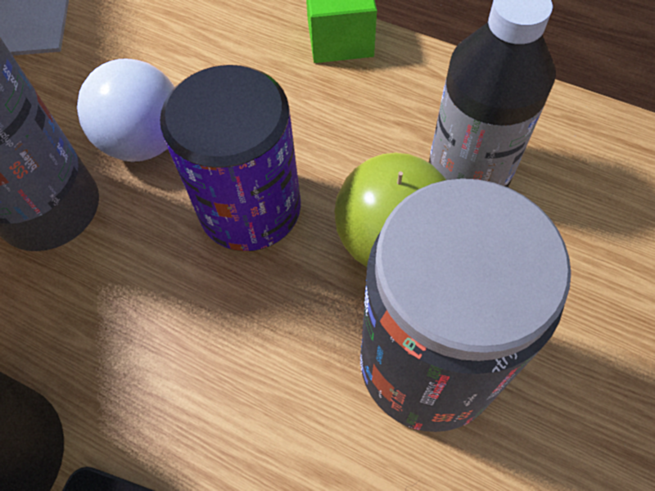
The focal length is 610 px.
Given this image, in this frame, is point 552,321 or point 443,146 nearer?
point 552,321

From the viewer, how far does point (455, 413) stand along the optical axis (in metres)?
0.316

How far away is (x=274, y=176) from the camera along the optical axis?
358 mm

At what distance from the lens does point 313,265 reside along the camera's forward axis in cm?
41.9

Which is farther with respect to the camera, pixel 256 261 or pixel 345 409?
pixel 256 261

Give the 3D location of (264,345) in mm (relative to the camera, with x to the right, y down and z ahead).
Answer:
(-41, 65, 393)

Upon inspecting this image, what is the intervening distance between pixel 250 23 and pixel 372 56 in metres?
0.113

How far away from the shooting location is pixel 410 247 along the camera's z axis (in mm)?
252

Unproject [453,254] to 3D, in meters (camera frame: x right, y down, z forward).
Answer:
(0.052, 0.004, 0.250)

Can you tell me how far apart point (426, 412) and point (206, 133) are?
191 mm

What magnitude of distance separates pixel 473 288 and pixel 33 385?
291mm

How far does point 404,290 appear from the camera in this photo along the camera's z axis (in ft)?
0.799

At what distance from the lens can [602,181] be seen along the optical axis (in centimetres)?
44.4

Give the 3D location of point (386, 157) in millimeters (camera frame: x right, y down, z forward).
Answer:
(36, -55, 379)

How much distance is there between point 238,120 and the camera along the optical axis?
339 millimetres

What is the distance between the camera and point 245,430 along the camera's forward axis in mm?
369

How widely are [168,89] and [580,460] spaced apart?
0.357m

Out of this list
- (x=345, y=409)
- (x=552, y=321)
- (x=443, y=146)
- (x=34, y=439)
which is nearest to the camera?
(x=552, y=321)

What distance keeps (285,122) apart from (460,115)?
10.7 centimetres

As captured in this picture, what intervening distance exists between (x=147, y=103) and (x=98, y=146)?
50 millimetres

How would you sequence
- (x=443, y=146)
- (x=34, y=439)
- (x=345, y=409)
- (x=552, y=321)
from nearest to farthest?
(x=552, y=321)
(x=34, y=439)
(x=345, y=409)
(x=443, y=146)

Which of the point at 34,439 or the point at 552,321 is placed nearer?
the point at 552,321

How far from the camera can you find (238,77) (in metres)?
0.354
